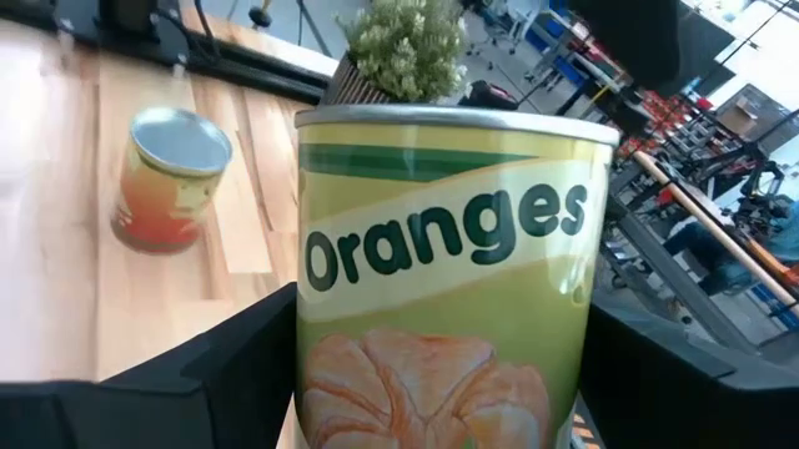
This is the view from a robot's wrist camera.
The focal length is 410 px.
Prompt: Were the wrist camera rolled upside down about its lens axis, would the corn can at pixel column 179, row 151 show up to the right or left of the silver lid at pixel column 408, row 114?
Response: right

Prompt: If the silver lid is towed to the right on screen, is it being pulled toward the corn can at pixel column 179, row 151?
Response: no

